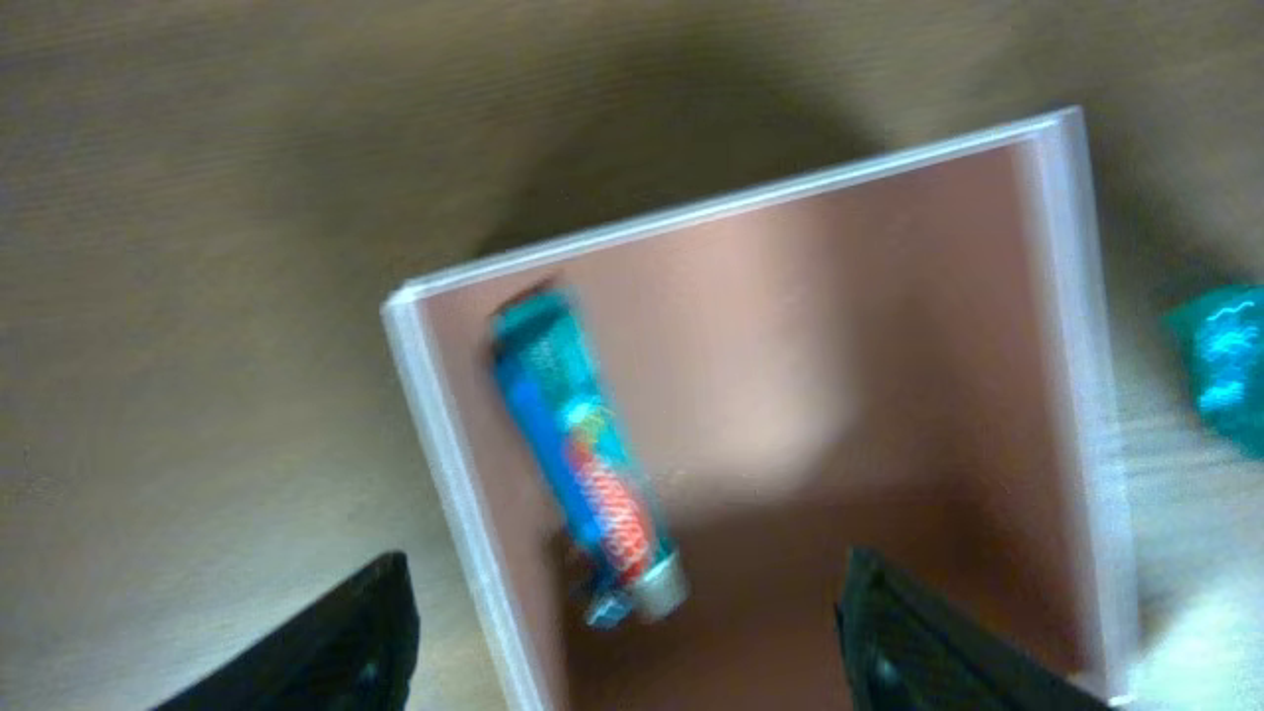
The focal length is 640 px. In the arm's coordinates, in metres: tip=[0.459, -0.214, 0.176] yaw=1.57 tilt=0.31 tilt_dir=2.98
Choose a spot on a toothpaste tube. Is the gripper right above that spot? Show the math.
Toothpaste tube: at (542, 366)
Spot straight below the gripper: (610, 370)
Error right in the image ≈ -0.028 m
Error up in the image ≈ 0.004 m
Image right, in the arm's axes = (cos(yaw), sin(yaw)) = (cos(1.57), sin(1.57)) = (0.001, 1.000)
Image up, in the arm's axes = (-sin(yaw), cos(yaw)) = (-1.000, 0.001)
Move = error right × image right + error up × image up = -0.028 × (0.001, 1.000) + 0.004 × (-1.000, 0.001) = (-0.004, -0.028) m
Target = tip + move = (0.459, -0.214) + (-0.004, -0.028) = (0.455, -0.242) m
Length of the move = √((-0.004)² + (-0.028)²) = 0.028 m
Lined up (within 0.02 m)? 0.028 ≥ 0.02, so no
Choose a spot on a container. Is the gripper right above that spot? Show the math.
Container: at (844, 316)
Spot straight below the gripper: (610, 370)
Error right in the image ≈ 0.100 m
Error up in the image ≈ 0.023 m
Image right, in the arm's axes = (cos(yaw), sin(yaw)) = (cos(1.57), sin(1.57)) = (0.001, 1.000)
Image up, in the arm's axes = (-sin(yaw), cos(yaw)) = (-1.000, 0.001)
Move = error right × image right + error up × image up = 0.100 × (0.001, 1.000) + 0.023 × (-1.000, 0.001) = (-0.023, 0.100) m
Target = tip + move = (0.459, -0.214) + (-0.023, 0.100) = (0.436, -0.114) m
Length of the move = √((-0.023)² + 0.100²) = 0.103 m
Lined up (within 0.02 m)? 0.103 ≥ 0.02, so no
